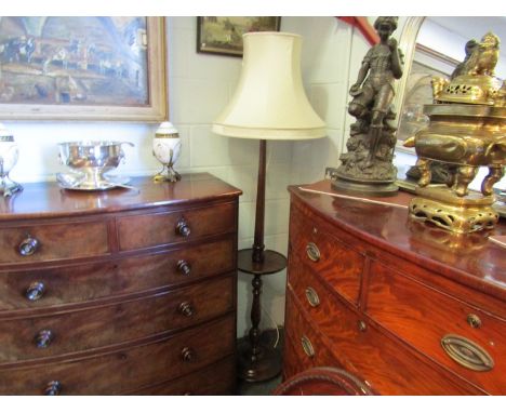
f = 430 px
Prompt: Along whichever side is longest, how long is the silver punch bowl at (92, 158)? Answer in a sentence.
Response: Tip to tip, the silver punch bowl at (92, 158) measures about 0.25 meters.

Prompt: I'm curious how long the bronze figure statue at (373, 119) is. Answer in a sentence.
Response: Judging from the image, the bronze figure statue at (373, 119) is about 0.62 meters long.

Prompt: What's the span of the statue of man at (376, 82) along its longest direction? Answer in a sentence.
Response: From one end to the other, the statue of man at (376, 82) is roughly 0.51 meters.

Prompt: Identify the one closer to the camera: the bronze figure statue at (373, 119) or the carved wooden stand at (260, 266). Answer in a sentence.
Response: Depth-wise, of the bronze figure statue at (373, 119) and the carved wooden stand at (260, 266), the nearer is the bronze figure statue.

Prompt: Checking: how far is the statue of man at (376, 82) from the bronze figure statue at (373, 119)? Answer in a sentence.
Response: The estimated distance from the bronze figure statue at (373, 119) to the statue of man at (376, 82) is 0.13 meters.

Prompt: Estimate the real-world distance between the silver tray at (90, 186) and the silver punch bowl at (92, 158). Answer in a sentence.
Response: distance from the silver tray at (90, 186) to the silver punch bowl at (92, 158) is roughly 0.11 meters

